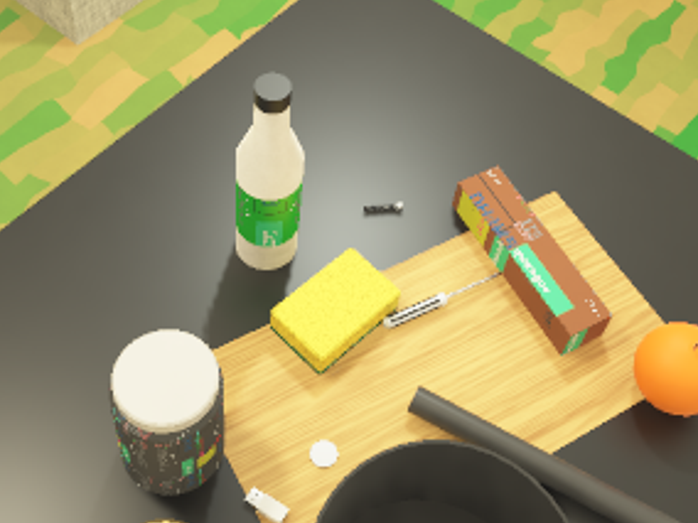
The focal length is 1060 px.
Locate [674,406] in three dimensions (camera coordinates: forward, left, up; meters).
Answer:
(0.937, -0.283, -0.125)

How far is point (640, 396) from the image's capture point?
3.234 ft

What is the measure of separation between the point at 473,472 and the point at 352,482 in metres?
0.10

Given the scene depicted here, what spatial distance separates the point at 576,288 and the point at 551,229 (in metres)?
0.10

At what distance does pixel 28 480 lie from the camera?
0.90 m

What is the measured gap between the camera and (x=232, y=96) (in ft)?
3.73

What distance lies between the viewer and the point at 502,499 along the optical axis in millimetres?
862

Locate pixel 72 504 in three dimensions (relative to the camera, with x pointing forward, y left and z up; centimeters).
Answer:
(89.2, 22.4, -19.6)

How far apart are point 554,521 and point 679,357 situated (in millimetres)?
207

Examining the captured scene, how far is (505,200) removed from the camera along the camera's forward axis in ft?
3.42

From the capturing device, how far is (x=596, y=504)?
2.977 ft

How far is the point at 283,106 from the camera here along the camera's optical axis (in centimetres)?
85.0

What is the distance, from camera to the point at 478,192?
1045mm
